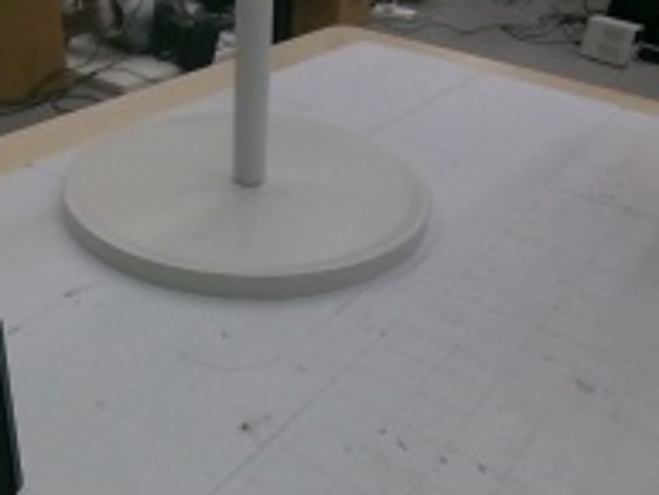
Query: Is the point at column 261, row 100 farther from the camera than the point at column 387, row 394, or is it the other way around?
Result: the point at column 261, row 100
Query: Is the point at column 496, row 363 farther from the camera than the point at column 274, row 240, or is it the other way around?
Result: the point at column 274, row 240
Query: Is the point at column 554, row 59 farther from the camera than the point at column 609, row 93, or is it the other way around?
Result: the point at column 554, row 59
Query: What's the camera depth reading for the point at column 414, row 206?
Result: 42.3 cm
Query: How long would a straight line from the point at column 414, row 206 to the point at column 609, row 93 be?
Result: 36.5 cm
